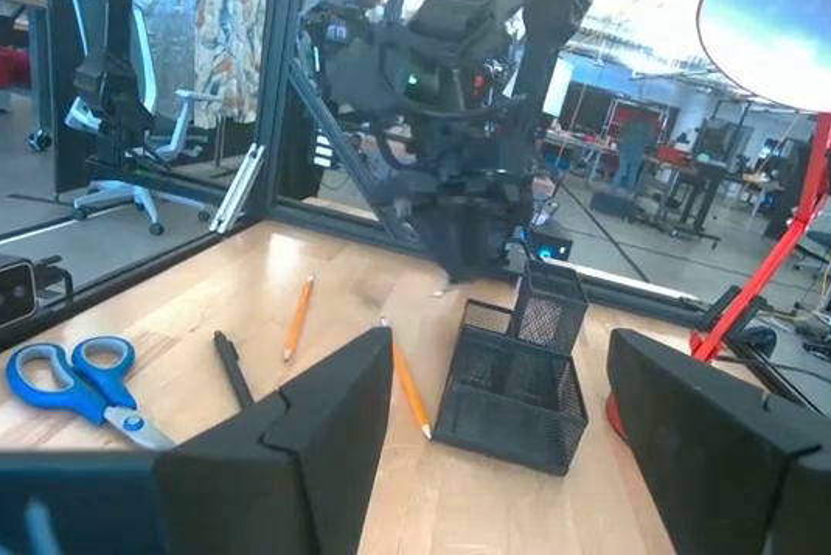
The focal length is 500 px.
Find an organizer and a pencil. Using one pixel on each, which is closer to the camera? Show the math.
Organizer: pixel (550, 305), depth ≈ 47.5 cm
Pencil: pixel (306, 291), depth ≈ 57.9 cm
Compare the depths: 47.5 < 57.9
Answer: organizer
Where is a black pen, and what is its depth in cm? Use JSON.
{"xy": [226, 347], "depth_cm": 42.8}
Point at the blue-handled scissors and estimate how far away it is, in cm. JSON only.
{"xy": [95, 397], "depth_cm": 34.0}
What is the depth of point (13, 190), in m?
2.95
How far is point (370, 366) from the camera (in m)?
0.09
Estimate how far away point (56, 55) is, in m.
2.96
